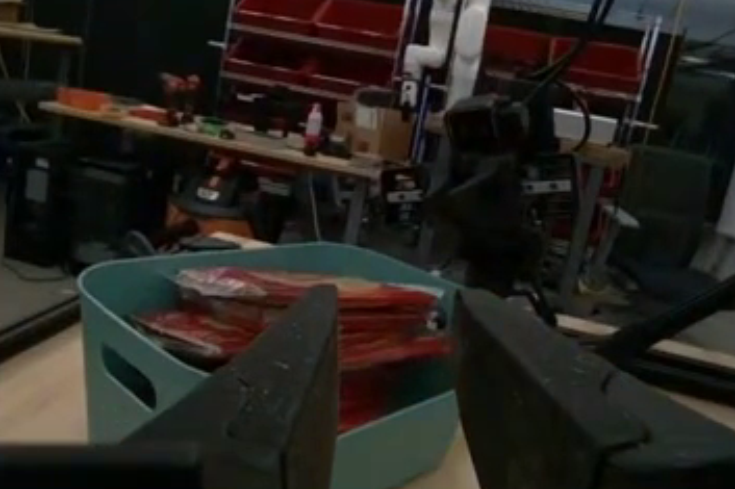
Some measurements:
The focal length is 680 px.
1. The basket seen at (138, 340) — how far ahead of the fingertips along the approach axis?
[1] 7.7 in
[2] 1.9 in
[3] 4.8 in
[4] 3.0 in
1
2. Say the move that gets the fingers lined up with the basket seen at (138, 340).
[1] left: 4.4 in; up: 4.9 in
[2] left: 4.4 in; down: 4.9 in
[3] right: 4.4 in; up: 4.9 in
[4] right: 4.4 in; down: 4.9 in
2
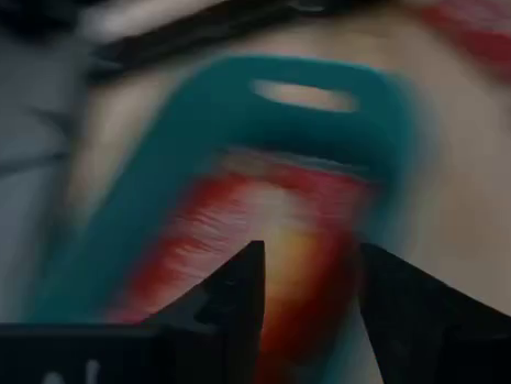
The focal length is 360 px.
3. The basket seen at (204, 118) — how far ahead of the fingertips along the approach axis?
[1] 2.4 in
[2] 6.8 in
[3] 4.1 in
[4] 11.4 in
2
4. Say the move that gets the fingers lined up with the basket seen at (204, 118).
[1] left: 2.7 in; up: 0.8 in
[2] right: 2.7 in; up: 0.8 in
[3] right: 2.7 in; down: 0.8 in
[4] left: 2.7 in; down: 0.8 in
1
